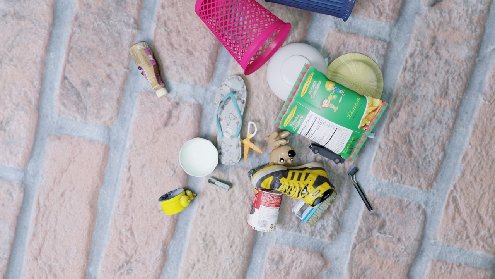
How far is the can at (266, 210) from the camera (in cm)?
106.1
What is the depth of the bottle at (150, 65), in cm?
105.1
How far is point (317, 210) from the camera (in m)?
1.042
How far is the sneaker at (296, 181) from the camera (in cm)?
99.6
